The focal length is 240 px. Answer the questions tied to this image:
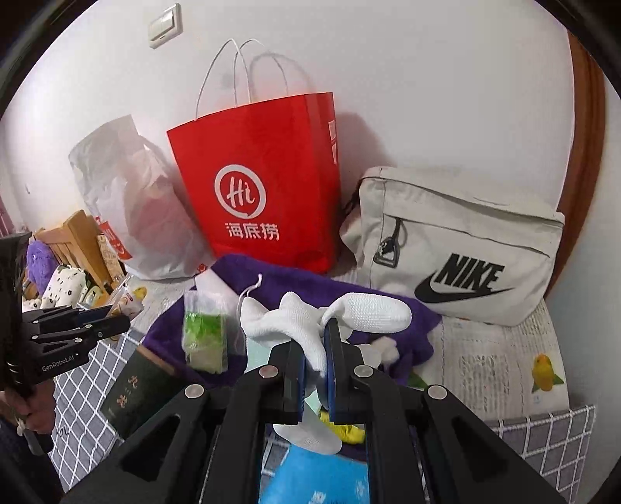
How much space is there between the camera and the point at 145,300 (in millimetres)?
386

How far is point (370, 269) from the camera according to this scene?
31.4cm

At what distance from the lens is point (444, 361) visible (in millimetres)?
253

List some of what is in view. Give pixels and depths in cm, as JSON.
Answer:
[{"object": "grey Nike bag", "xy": [458, 248], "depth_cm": 25.1}, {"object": "green packet", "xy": [204, 337], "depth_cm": 26.4}]

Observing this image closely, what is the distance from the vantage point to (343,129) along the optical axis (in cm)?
34.0

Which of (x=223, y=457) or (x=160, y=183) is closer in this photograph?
(x=223, y=457)

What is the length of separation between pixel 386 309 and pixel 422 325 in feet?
0.577

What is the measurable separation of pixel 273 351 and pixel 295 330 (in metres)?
0.016

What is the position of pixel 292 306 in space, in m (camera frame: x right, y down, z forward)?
(-0.012, 0.022, 0.123)

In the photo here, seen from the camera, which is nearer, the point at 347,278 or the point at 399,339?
the point at 399,339

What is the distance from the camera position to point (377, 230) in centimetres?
30.8

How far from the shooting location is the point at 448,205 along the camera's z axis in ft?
0.827

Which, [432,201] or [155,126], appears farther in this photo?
[155,126]

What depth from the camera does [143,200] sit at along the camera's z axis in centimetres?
31.3

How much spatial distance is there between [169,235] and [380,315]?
39.3cm

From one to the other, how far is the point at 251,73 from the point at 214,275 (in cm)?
33.8

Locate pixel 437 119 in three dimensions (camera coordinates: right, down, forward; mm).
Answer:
(191, -227, 290)

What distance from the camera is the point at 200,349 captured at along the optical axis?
26.0 centimetres
